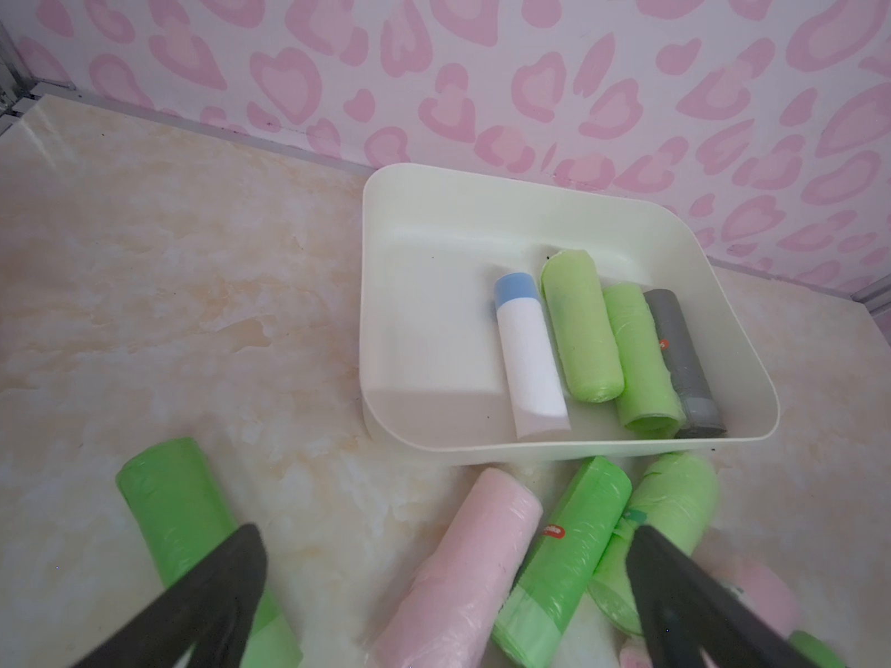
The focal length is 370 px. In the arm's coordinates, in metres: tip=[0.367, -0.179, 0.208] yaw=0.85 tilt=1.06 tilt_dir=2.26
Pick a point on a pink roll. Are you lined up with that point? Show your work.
Pink roll: pixel (460, 572)
Where the gripper would land if lowered vertically: (368, 571)
Error right in the picture ≈ 0.053 m
Error up in the picture ≈ -0.003 m
Picture right, in the arm's axes = (cos(yaw), sin(yaw)) = (cos(0.85), sin(0.85)) = (0.660, 0.751)
Picture up, in the arm's axes = (-sin(yaw), cos(yaw)) = (-0.751, 0.660)
Move = error right · picture right + error up · picture up = 0.053 · (0.660, 0.751) + (-0.003) · (-0.751, 0.660) = (0.037, 0.038) m
New position = tip + move = (0.367, -0.179) + (0.037, 0.038) = (0.404, -0.141) m
Distance to move = √(0.037² + 0.038²) = 0.053 m
Lined up (within 0.02 m)? 0.053 ≥ 0.02, so no
